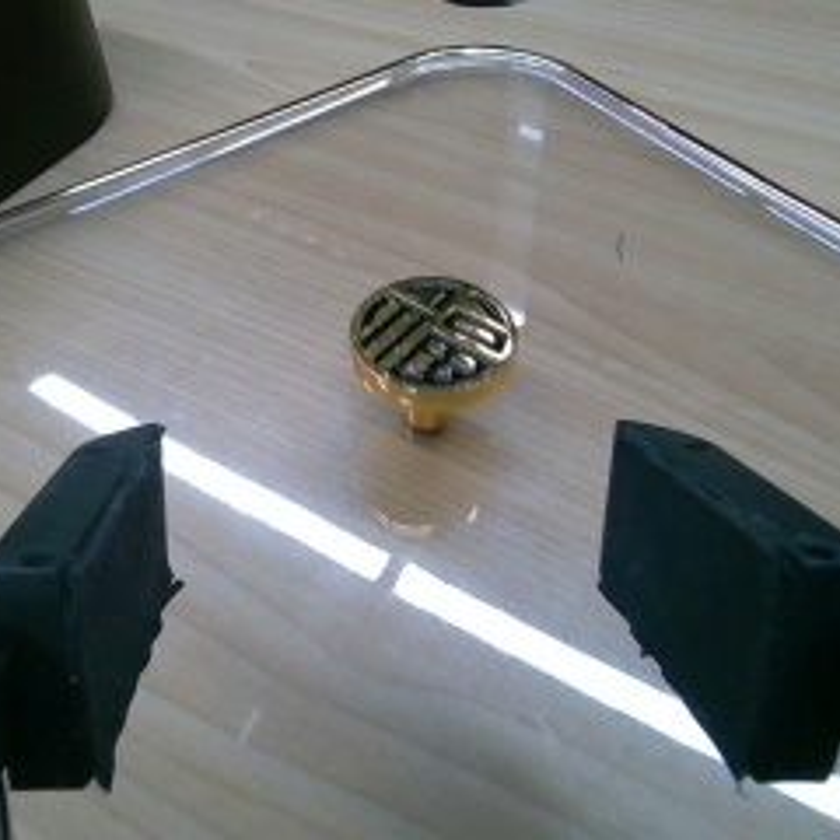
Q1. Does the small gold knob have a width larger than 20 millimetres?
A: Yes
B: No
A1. A: Yes

